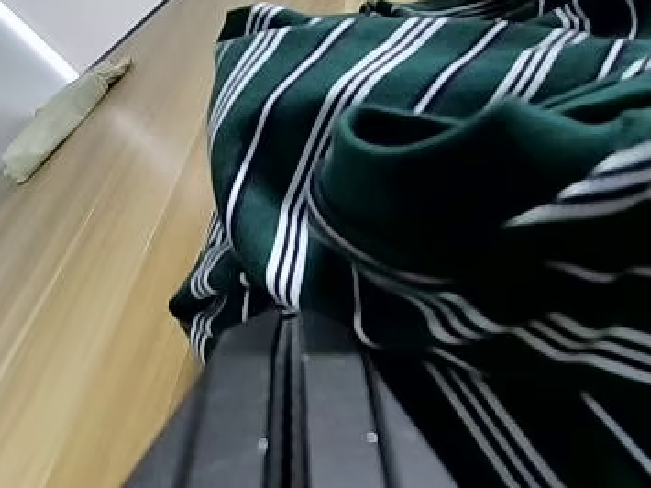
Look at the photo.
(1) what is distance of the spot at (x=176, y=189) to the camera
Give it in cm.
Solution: 36.4
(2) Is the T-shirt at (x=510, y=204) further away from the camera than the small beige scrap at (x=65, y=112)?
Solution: No.
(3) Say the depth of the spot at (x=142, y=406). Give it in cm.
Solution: 23.6
